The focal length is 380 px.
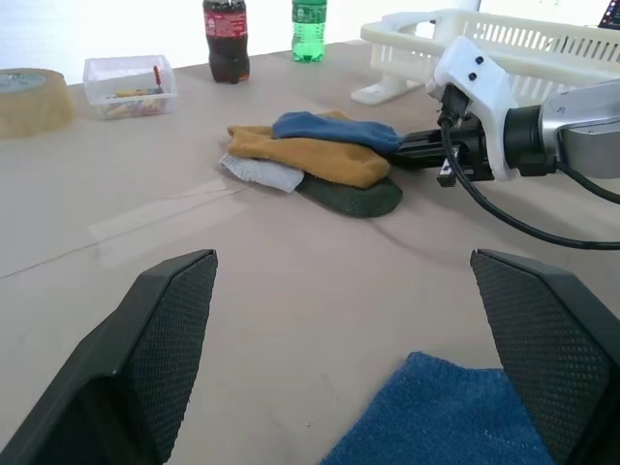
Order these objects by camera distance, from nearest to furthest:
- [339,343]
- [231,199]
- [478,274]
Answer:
[478,274] < [339,343] < [231,199]

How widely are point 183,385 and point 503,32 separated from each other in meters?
0.646

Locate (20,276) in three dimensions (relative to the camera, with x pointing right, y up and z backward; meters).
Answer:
(-0.188, -0.027, -0.247)

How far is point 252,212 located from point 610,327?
27.1cm

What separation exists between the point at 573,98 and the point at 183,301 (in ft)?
0.920

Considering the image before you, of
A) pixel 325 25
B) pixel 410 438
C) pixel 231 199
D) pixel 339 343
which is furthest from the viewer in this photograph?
pixel 325 25

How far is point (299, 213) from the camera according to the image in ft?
1.028

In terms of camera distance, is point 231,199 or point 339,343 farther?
point 231,199

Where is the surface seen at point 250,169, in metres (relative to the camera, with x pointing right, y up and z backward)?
(-0.052, 0.059, -0.344)

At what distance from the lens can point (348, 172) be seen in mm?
322

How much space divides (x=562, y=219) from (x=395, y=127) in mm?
220

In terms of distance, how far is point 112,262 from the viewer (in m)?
0.261

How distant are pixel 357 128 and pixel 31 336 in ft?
1.011

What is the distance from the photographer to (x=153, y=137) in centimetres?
42.4

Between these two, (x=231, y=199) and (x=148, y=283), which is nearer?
(x=148, y=283)

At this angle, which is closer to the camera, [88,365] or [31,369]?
[88,365]

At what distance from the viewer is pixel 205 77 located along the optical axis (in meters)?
0.601

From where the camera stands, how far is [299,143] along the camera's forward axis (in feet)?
1.145

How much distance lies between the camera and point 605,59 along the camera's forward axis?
0.478 m

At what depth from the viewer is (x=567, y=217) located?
31.8cm

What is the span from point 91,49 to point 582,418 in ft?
2.628

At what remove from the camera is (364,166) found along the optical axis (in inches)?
12.89

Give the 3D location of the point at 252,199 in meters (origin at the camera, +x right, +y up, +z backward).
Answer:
(-0.048, 0.031, -0.329)
